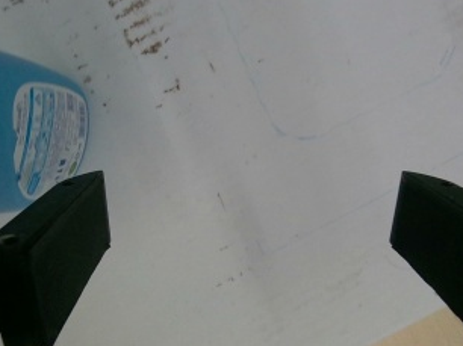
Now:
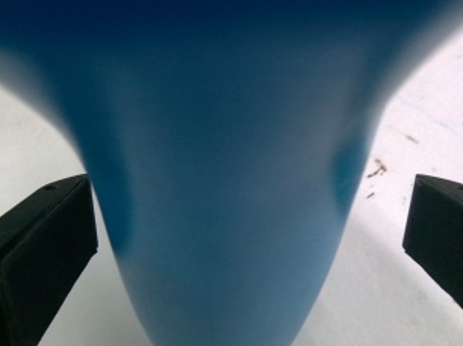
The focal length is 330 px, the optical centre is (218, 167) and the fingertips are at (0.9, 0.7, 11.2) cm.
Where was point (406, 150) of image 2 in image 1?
[202, 75]
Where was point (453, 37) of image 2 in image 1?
out of view
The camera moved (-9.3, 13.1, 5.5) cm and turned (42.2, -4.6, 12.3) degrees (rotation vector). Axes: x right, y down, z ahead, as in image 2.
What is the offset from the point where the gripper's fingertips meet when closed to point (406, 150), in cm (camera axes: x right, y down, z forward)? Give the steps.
In image 1: (202, 75)
Lens distortion: small
With the camera's turn undone = (202, 75) rotated by (-42.2, 4.6, -12.3) degrees = (237, 333)
Disparity in y = 333 − 150 = 183 px
Pixels from centre = 333 − 167 = 166 px
Depth = (focal length × move down − pixels from centre × move ahead) ÷ disparity = (330 × 13.1 − 166 × 5.5) ÷ 183 = (4323 − 913) ÷ 183 = 3410 ÷ 183 = 18.6 cm
Right of the camera = (x − centre x) × depth ÷ focal length = (406 − 218) × 18.6 ÷ 330 = 10.6 cm
Down from the camera = (y − centre y) × depth ÷ focal length = (150 − 167) × 18.6 ÷ 330 = -1.0 cm
Offset = (right, down, depth) − fingertips = (10.6, -1.0, 18.6) − (0.9, 0.7, 11.2) = (9.7, -1.7, 7.4) cm
Is that point where the fingertips would close? no
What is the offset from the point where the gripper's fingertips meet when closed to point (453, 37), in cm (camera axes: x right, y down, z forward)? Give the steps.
In image 1: out of view, so can't triangulate
Depth by eye ≈ 25.5 cm
Right of the camera ≈ 18.3 cm
Down from the camera ≈ -10.2 cm
Offset = (right, down, depth) − fingertips = (18.3, -10.2, 25.5) − (0.9, 0.7, 11.2) = (17.4, -10.9, 14.3) cm
Is that point where the fingertips would close? no
